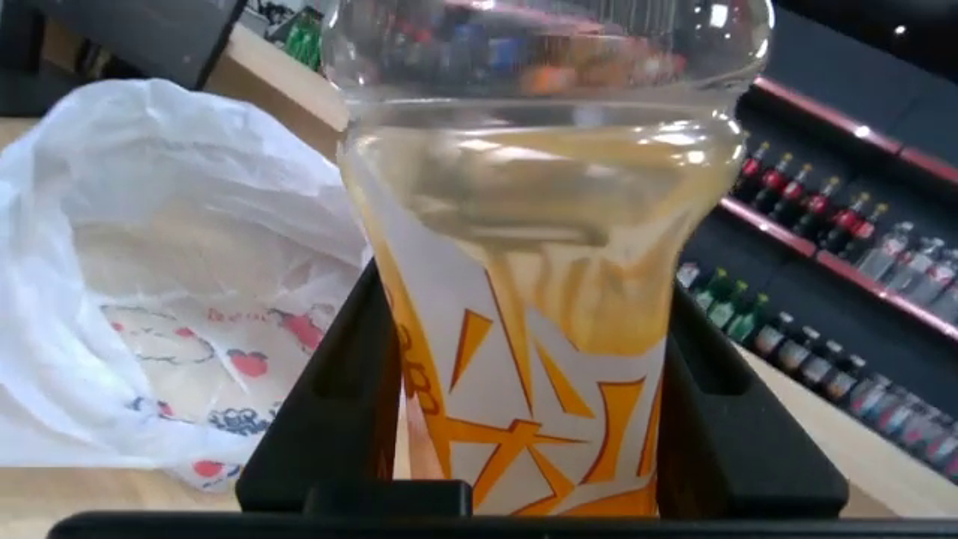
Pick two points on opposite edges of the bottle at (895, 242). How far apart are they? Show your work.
Real size ≈ 19.9 cm
Endpoints: (865, 275), (912, 225)
Apparent size = sqrt((912 - 865)^2 + (275 - 225)^2) = 69 px
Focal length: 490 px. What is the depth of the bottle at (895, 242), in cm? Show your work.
Depth = focal length * real size / apparent size = 490 * 19.9 / 69 = 141.3 cm
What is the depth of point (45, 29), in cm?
58.8
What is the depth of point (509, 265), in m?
0.076
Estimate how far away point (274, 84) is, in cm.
52.3
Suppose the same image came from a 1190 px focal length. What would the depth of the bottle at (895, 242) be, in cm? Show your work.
Depth = focal length * real size / apparent size = 1190 * 19.9 / 69 = 343.2 cm
